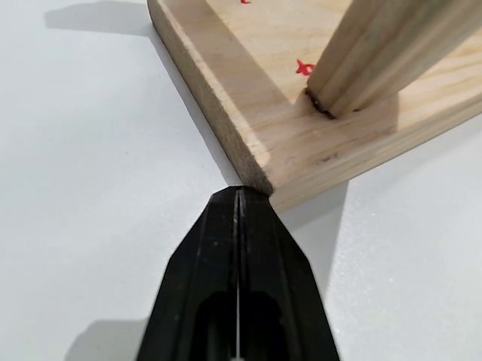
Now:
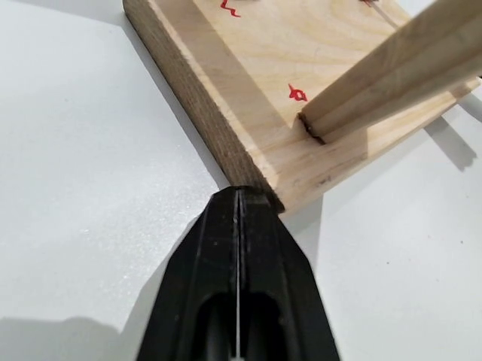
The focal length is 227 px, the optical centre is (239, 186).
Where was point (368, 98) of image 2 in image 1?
moved
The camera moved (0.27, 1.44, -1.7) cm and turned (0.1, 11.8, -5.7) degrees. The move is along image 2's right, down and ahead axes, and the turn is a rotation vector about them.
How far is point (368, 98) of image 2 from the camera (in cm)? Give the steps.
In image 1: it moved, so can't triangulate
Depth by eye ≈ 7.7 cm
